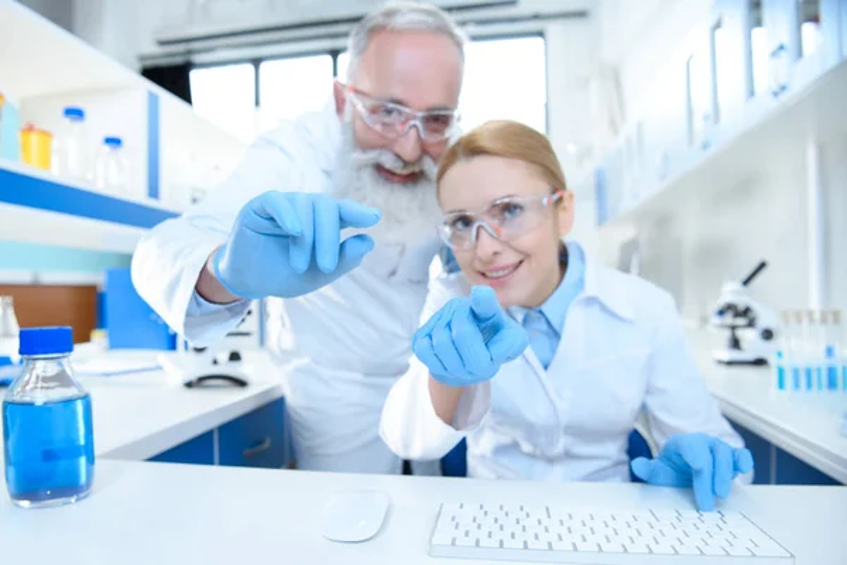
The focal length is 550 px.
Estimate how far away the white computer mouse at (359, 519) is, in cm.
64.9
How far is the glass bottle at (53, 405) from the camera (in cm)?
70.8
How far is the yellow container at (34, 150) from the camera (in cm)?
181.3
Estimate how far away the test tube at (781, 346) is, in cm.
138.8
